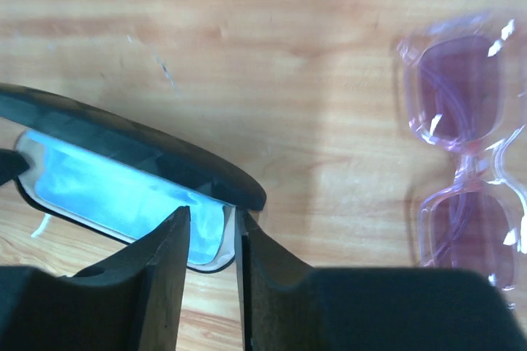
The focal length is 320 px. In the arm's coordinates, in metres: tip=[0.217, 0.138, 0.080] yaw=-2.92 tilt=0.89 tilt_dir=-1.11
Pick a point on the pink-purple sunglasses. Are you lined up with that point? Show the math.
Pink-purple sunglasses: pixel (464, 91)
Spot straight below the gripper: (241, 202)
Gap right in the picture: about 0.125 m
Gap up in the picture: about 0.064 m
Picture right, in the arm's axes = (cos(yaw), sin(yaw)) = (cos(-2.92), sin(-2.92)) = (-0.976, -0.220)
Picture up, in the arm's axes = (-sin(yaw), cos(yaw)) = (0.220, -0.976)
Move = gap right * picture right + gap up * picture up = 0.125 * (-0.976, -0.220) + 0.064 * (0.220, -0.976) = (-0.108, -0.090) m
Target = tip + move = (0.217, 0.138) + (-0.108, -0.090) = (0.109, 0.048) m
Length of the move = sqrt((-0.108)^2 + (-0.090)^2) = 0.141 m
Lined up (within 0.02 m)? 0.141 >= 0.02, so no
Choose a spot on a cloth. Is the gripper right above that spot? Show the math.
Cloth: pixel (107, 193)
Spot straight below the gripper: (241, 202)
Gap right in the picture: about -0.080 m
Gap up in the picture: about 0.006 m
Picture right, in the arm's axes = (cos(yaw), sin(yaw)) = (cos(-2.92), sin(-2.92)) = (-0.976, -0.220)
Picture up, in the arm's axes = (-sin(yaw), cos(yaw)) = (0.220, -0.976)
Move = gap right * picture right + gap up * picture up = -0.080 * (-0.976, -0.220) + 0.006 * (0.220, -0.976) = (0.079, 0.012) m
Target = tip + move = (0.217, 0.138) + (0.079, 0.012) = (0.296, 0.150) m
Length of the move = sqrt(0.079^2 + 0.012^2) = 0.080 m
Lined up (within 0.02 m)? 0.080 >= 0.02, so no
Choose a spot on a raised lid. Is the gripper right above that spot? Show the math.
Raised lid: pixel (114, 142)
Spot straight below the gripper: (241, 202)
Gap right in the picture: about -0.039 m
Gap up in the picture: about 0.032 m
Picture right, in the arm's axes = (cos(yaw), sin(yaw)) = (cos(-2.92), sin(-2.92)) = (-0.976, -0.220)
Picture up, in the arm's axes = (-sin(yaw), cos(yaw)) = (0.220, -0.976)
Move = gap right * picture right + gap up * picture up = -0.039 * (-0.976, -0.220) + 0.032 * (0.220, -0.976) = (0.045, -0.023) m
Target = tip + move = (0.217, 0.138) + (0.045, -0.023) = (0.262, 0.115) m
Length of the move = sqrt(0.045^2 + (-0.023)^2) = 0.051 m
Lined up (within 0.02 m)? 0.051 >= 0.02, so no
